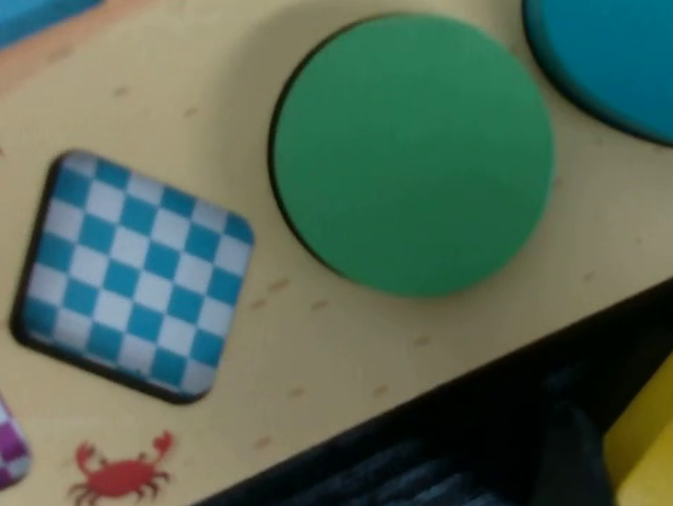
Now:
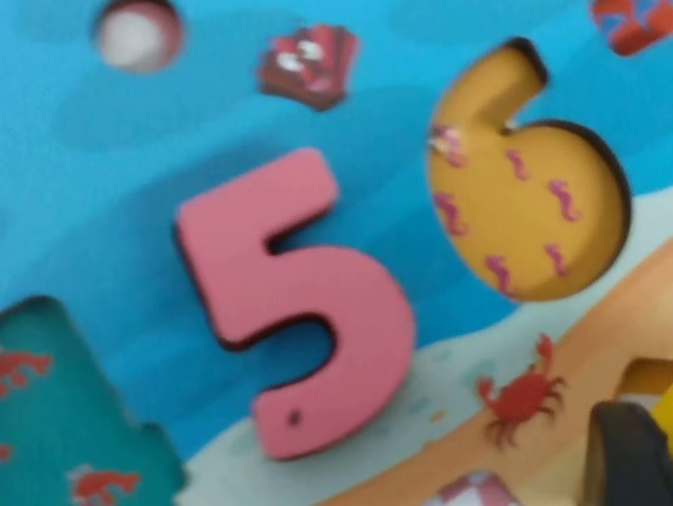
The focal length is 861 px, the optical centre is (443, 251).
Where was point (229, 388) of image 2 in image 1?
out of view
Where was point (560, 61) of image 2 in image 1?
out of view
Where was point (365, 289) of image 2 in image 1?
out of view
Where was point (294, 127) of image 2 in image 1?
out of view
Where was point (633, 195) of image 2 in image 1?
out of view
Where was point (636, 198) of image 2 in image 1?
out of view
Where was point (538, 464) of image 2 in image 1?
out of view
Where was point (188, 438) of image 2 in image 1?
out of view
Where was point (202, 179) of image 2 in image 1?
out of view
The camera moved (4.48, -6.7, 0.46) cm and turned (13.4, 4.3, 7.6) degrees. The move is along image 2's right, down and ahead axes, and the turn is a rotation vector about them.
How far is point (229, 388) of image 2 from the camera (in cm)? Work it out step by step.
Match in image 1: out of view, so can't triangulate
Depth ≈ 11.6 cm
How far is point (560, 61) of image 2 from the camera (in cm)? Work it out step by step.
Match in image 1: out of view, so can't triangulate
Depth ≈ 13.4 cm
